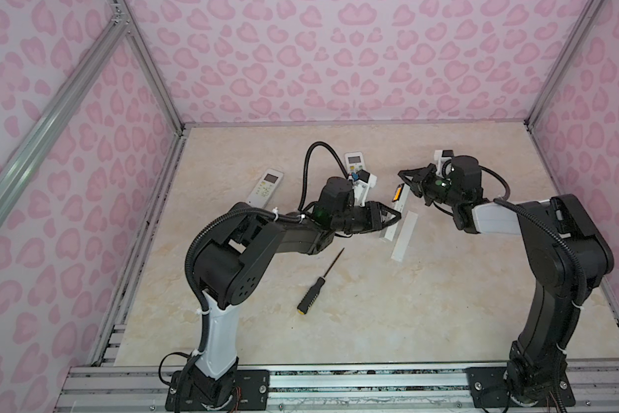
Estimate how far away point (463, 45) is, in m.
1.06
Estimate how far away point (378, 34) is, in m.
1.03
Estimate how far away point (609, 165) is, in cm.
94.9
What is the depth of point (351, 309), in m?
0.86
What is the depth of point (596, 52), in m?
0.98
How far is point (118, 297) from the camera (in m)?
0.92
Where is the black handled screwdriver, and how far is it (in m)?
(311, 296), 0.854 m
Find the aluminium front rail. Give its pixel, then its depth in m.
(86, 391), 0.758 m
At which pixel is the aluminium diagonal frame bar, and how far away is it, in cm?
(81, 75), 77.5 cm
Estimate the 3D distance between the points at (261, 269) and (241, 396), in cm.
36.6
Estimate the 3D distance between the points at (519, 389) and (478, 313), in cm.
18.7
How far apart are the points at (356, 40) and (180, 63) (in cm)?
51.3
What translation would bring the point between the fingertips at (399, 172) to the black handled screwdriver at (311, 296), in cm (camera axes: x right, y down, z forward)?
-22.3, 27.8, -12.8
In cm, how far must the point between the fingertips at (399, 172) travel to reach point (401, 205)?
10.5
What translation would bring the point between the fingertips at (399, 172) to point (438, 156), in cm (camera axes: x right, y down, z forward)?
9.5, -4.3, -3.3
